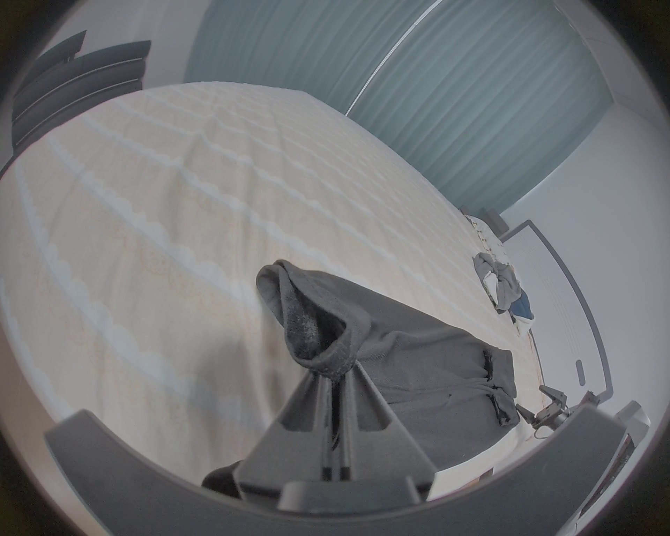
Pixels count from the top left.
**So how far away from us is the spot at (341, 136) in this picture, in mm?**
About 520 mm.

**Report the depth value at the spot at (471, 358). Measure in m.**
About 0.239 m.

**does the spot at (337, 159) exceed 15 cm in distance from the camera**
Yes.

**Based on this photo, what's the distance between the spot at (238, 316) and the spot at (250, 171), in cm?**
About 18.3 cm.

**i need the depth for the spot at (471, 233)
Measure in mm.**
About 920 mm.

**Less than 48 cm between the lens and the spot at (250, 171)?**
Yes.

